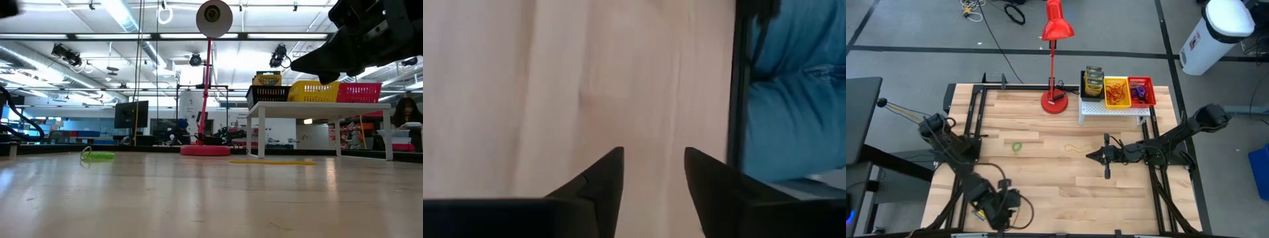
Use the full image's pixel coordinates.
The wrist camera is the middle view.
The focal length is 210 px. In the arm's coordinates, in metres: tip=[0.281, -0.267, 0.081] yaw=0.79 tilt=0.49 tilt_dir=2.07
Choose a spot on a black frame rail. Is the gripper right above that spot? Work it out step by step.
Black frame rail: pixel (739, 86)
Going straight down, the gripper lands at: (632, 152)
Gap right in the picture ≈ 0.110 m
Gap up in the picture ≈ 0.067 m
Picture right, in the arm's axes = (cos(yaw), sin(yaw)) = (cos(0.79), sin(0.79)) = (0.704, 0.710)
Picture up, in the arm's axes = (-sin(yaw), cos(yaw)) = (-0.710, 0.704)
Move = gap right · picture right + gap up · picture up = 0.110 · (0.704, 0.710) + 0.067 · (-0.710, 0.704) = (0.030, 0.125) m
Goal = tip + move = (0.281, -0.267) + (0.030, 0.125) = (0.311, -0.142) m
Length of the move = √(0.030² + 0.125²) = 0.129 m
Lined up (within 0.02 m)? 0.129 ≥ 0.02, so no
